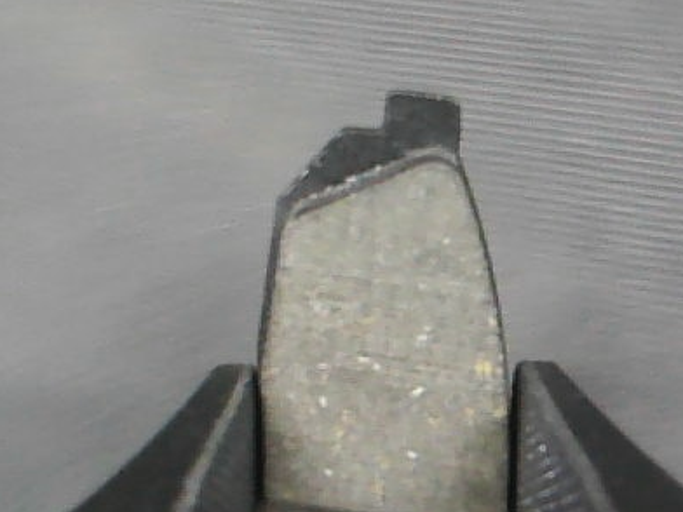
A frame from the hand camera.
Operator: depth of the spot at (547, 187)
Use cm.
Robot: I'd estimate 21.3 centimetres.
Operator: Which one is more in the foreground, the spot at (67, 40) or the spot at (605, 75)?
Robot: The spot at (605, 75) is closer.
Operator: Tell me how far it is between the spot at (157, 129) and the spot at (67, 40). Use cm.
Robot: Looks like 3.9 centimetres.
Operator: What's the camera's distance to the spot at (187, 242) (cm)?
Robot: 23.8 centimetres.
Operator: From the camera, how far is the spot at (422, 302) (cm)?
Robot: I'd estimate 10.9 centimetres.
Operator: Between the spot at (547, 187) and the spot at (187, 242), what's the distance (cm)?
Robot: The distance is about 9.8 centimetres.
Operator: is the camera less than 47 centimetres away from the spot at (157, 129)
Answer yes or no.
Robot: Yes.
Operator: Give the depth of the spot at (324, 9) relative to the camera. Use cm.
Robot: It's roughly 23.0 centimetres from the lens.
